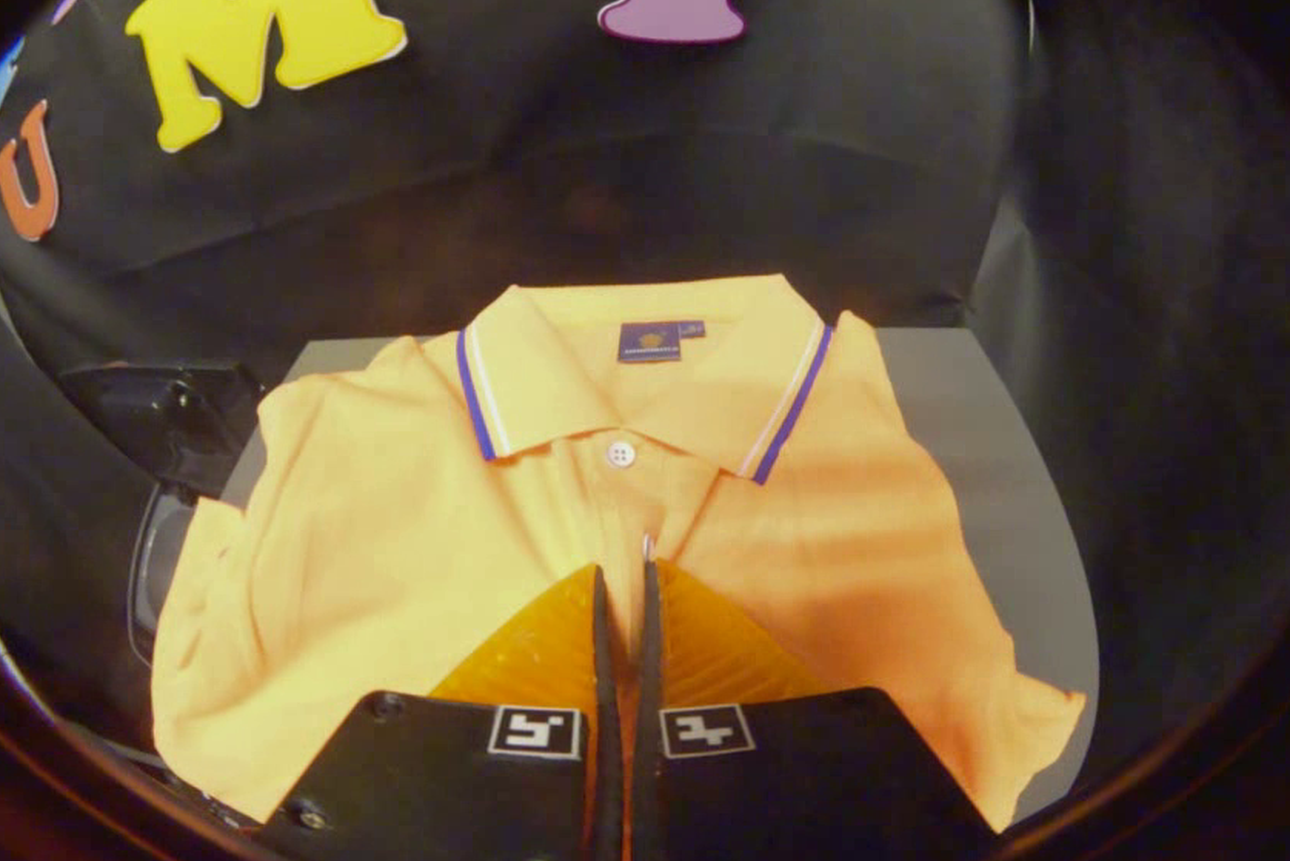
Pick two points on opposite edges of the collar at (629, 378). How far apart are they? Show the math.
Real size ≈ 13.2 cm
Opposite edges: (461, 378), (815, 378)
Size in pixels = 815 - 461 = 354 px
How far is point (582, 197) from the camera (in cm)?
53.2
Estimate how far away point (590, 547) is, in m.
0.137
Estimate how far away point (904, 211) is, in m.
0.446
